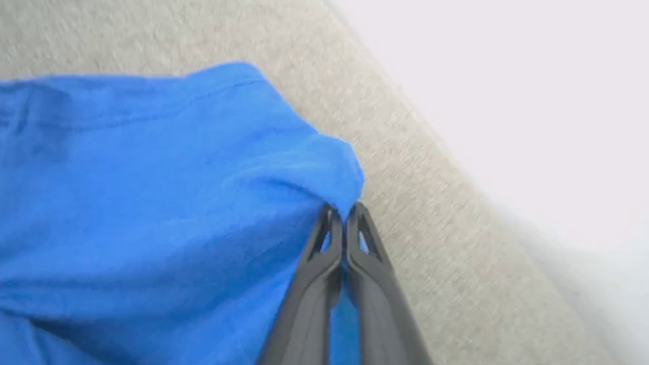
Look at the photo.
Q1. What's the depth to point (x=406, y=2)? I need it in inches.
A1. approximately 10.2 in

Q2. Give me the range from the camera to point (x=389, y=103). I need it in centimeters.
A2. approximately 23.2 cm

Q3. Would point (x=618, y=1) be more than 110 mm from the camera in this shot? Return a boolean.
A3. true

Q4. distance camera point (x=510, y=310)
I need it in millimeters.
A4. approximately 208 mm

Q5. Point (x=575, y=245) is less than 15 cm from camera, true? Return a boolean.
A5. false

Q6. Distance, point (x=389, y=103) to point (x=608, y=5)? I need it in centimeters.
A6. approximately 13.9 cm

